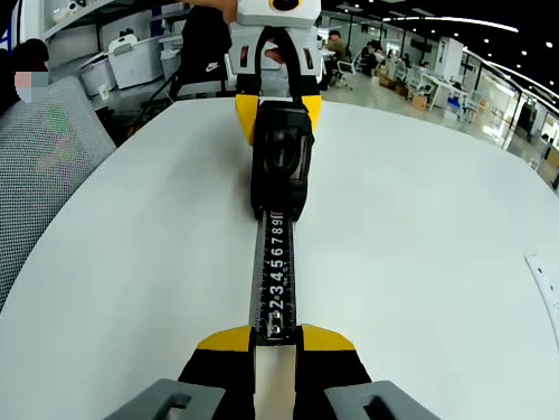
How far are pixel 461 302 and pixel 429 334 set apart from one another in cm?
4.7

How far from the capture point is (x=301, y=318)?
0.449 ft

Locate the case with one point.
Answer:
(283, 161)

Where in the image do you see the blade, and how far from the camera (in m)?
(276, 282), 0.137 m

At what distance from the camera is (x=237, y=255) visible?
0.563ft

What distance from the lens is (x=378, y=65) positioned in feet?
14.132

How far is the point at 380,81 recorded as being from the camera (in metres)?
4.302

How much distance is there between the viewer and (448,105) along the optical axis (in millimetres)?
3355

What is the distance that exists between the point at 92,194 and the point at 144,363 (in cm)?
21.5

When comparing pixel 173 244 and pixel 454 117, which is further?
pixel 454 117

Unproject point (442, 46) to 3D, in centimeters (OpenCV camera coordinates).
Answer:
(367.2, -366.3, 340.3)

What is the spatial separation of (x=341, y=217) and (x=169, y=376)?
0.602 ft

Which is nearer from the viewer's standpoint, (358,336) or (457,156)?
(358,336)

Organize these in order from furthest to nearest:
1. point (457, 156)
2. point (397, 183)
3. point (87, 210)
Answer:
1. point (457, 156)
2. point (397, 183)
3. point (87, 210)

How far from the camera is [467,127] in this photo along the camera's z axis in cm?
311.4

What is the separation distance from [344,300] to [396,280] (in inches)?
1.85

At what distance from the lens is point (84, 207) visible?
0.656 ft

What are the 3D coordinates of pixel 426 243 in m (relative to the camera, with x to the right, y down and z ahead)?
(0.137, 0.031, 0.188)

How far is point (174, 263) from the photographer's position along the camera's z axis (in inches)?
6.36
